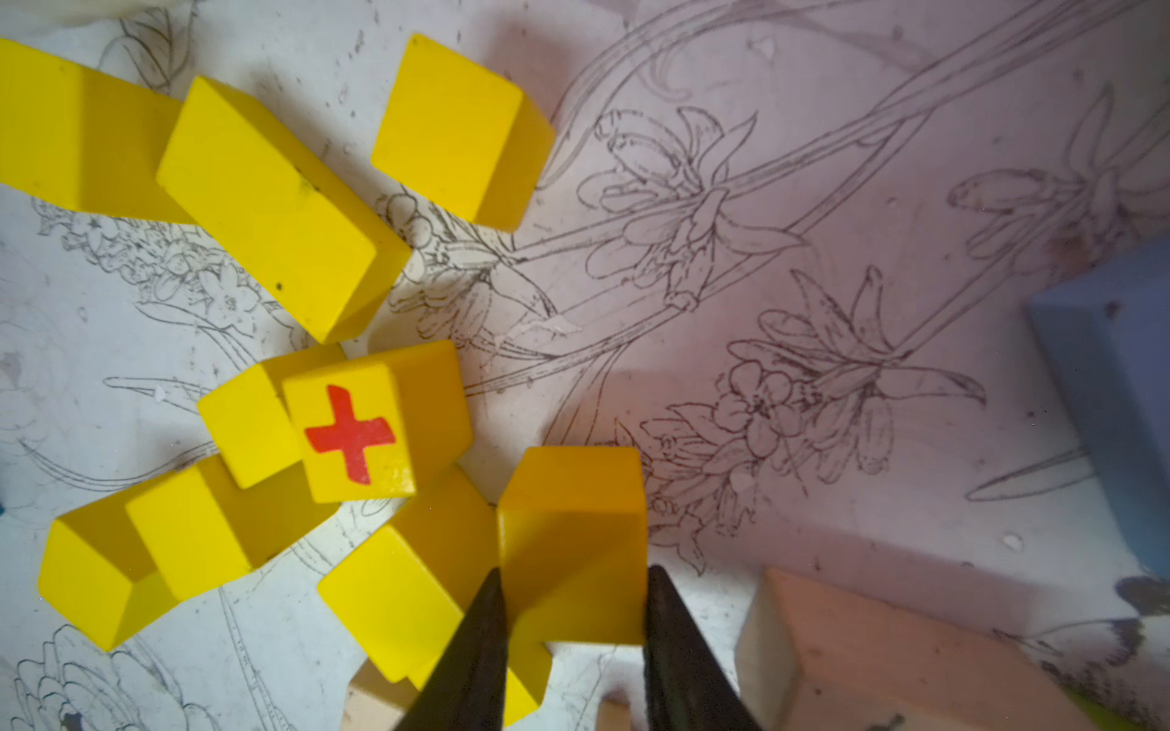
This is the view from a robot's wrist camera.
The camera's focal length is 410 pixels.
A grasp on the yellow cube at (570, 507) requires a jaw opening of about 3 centimetres.
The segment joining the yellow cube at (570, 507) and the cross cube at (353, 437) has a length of 5 centimetres.
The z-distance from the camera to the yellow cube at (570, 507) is 8 centimetres.
